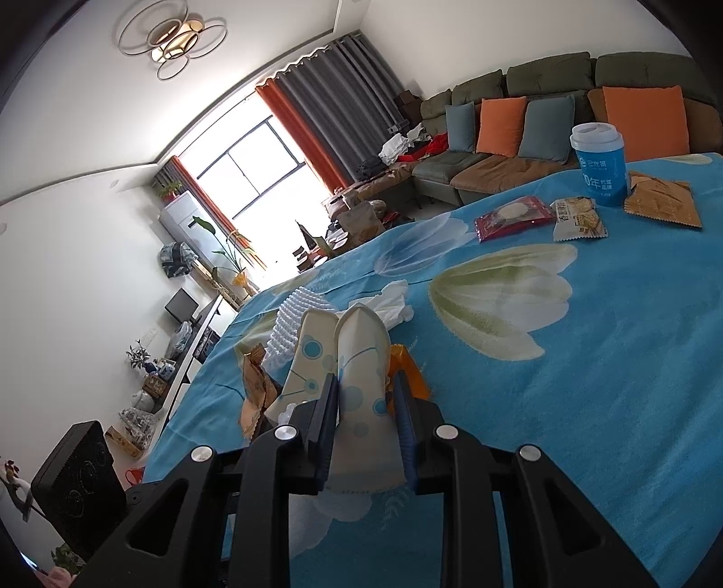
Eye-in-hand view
farther object (pixel (324, 99) | pixel (261, 171)): pixel (261, 171)
farther object (pixel (516, 211) | pixel (363, 120)): pixel (363, 120)
farther object (pixel (536, 219) | pixel (140, 260)): pixel (140, 260)
distance from camera to pixel (223, 445) (centimeters): 24
3D dist pixel (536, 219) to pixel (223, 445) (centimeters): 39
